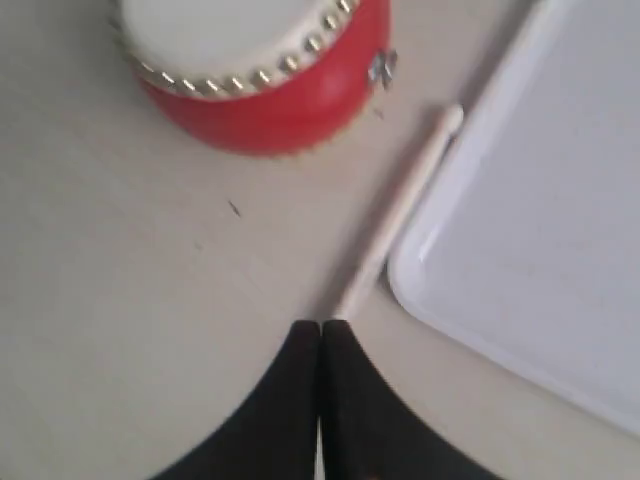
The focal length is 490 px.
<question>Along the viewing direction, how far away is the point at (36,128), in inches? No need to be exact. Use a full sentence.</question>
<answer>The distance from the camera to the point at (36,128) is 14 inches.</answer>
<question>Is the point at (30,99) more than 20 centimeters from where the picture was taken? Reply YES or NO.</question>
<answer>YES</answer>
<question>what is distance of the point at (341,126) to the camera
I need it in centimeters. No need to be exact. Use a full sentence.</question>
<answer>From the viewpoint of this photo, the point at (341,126) is 27 centimeters away.</answer>
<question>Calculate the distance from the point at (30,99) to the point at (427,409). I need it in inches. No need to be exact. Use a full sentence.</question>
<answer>As the crow flies, the point at (30,99) to the point at (427,409) is 14 inches.</answer>
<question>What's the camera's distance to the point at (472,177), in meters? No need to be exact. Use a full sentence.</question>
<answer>From the viewpoint of this photo, the point at (472,177) is 0.27 meters away.</answer>
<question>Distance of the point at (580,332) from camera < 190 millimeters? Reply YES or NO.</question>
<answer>NO</answer>
